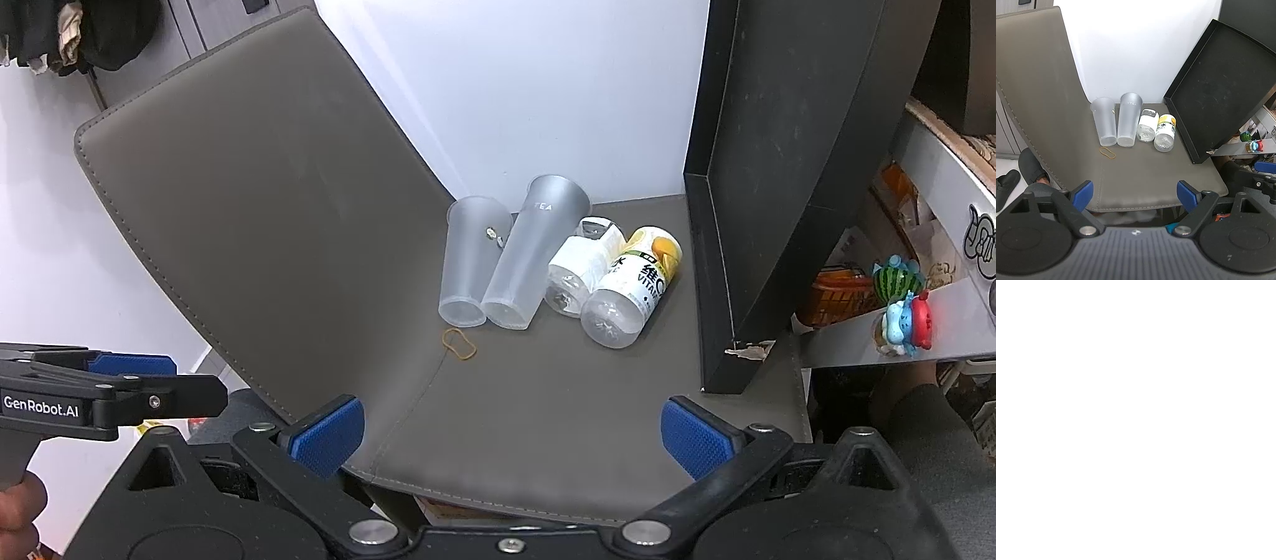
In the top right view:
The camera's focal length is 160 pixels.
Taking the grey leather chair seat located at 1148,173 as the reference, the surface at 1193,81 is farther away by 9.5 cm.
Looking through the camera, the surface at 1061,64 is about 33.1 cm away.
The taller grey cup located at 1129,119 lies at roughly 50.4 cm from the camera.
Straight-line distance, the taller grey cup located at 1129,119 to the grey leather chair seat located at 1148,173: 17.5 cm.
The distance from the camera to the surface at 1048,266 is 3.5 cm.
